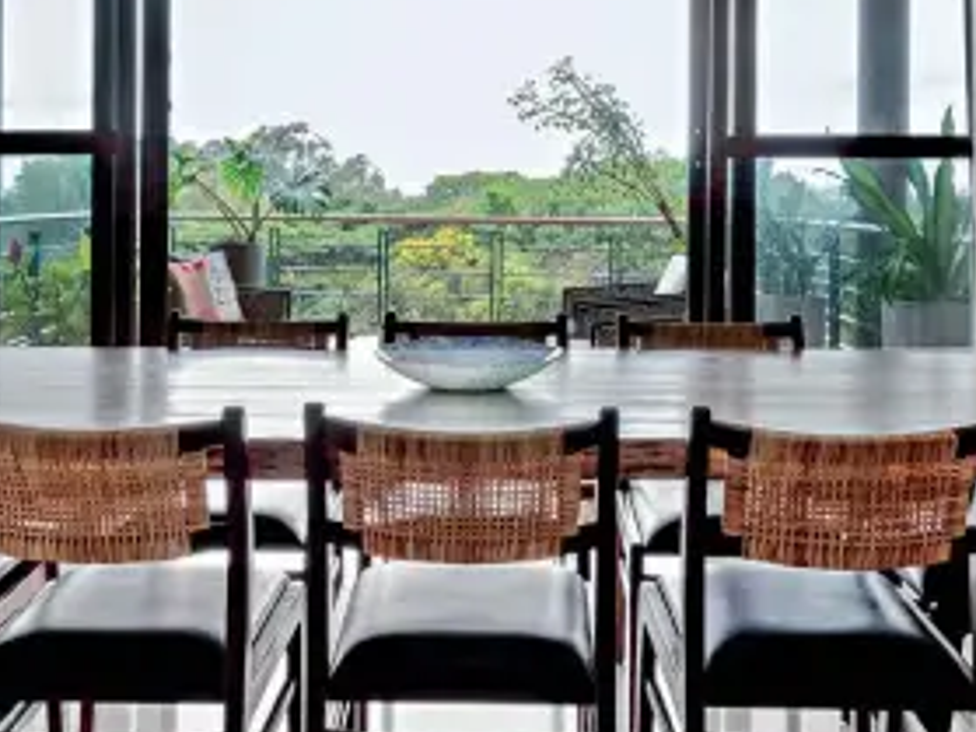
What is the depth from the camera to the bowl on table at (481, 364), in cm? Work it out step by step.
Opposite edges: (377, 353), (561, 353)
Physical size across the line of sight ≈ 31.9 cm
Size in pixels = 561 − 377 = 184 px
Focal length ≈ 1310 px
Depth = focal length × physical size / size in pixels = 1310 × 31.9 / 184 = 227.1 cm
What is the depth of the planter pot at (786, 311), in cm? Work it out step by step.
Opposite edges: (755, 312), (826, 312)
Physical size across the line of sight ≈ 25.1 cm
Size in pixels = 826 − 755 = 71 px
Depth = focal length × physical size / size in pixels = 1310 × 25.1 / 71 = 463.1 cm
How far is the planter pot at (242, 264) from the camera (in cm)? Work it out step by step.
Opposite edges: (211, 249), (263, 249)
Physical size across the line of sight ≈ 28.2 cm
Size in pixels = 263 − 211 = 52 px
Depth = focal length × physical size / size in pixels = 1310 × 28.2 / 52 = 710.4 cm
